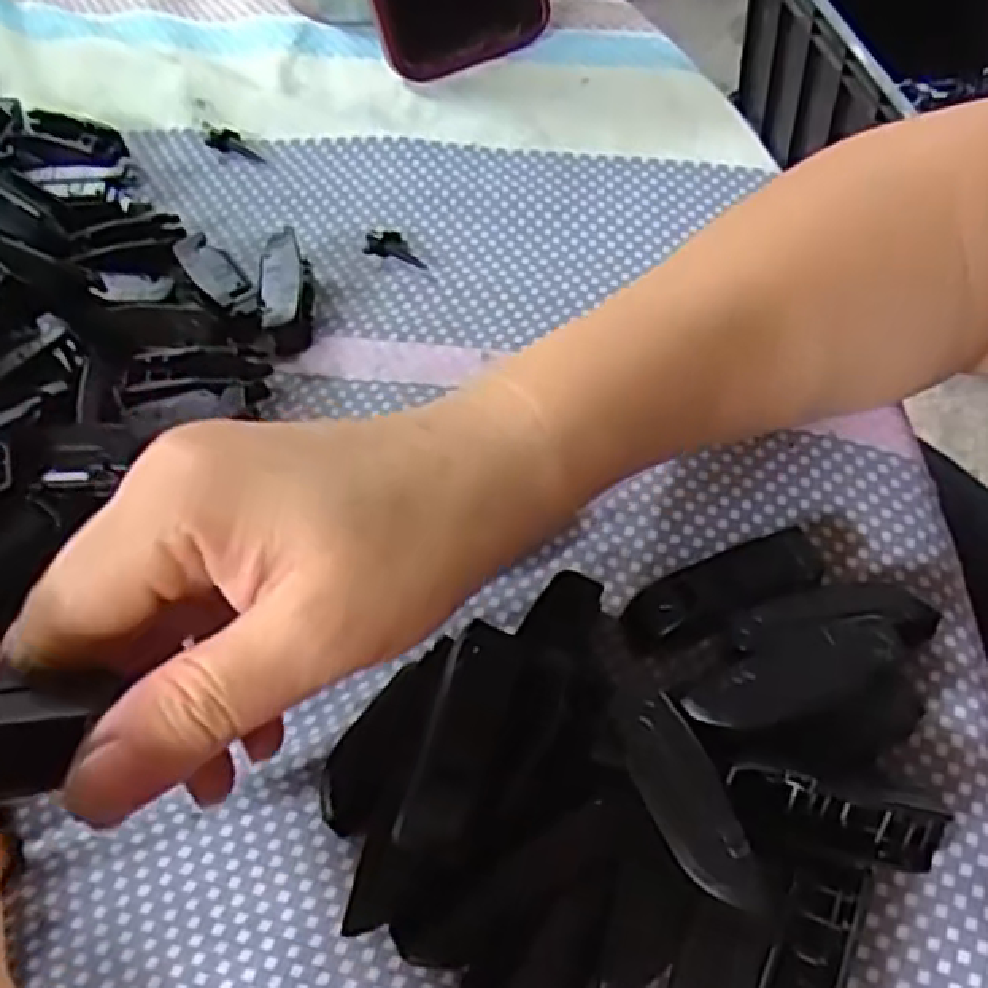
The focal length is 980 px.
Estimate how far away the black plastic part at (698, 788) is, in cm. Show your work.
Edges: (630, 692), (745, 911)
True size ~ 5.5 cm
Size in pixels = sqrt((745 - 630)**2 + (911 - 692)**2) = 247 px
Distance from the camera = focal length * true size / size in pixels = 980 * 5.5 / 247 = 21.8 cm
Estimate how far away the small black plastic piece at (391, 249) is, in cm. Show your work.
Edges: (362, 249), (427, 266)
True size ~ 2.5 cm
Size in pixels = sqrt((427 - 362)**2 + (266 - 249)**2) = 67 px
Distance from the camera = focal length * true size / size in pixels = 980 * 2.5 / 67 = 36.6 cm
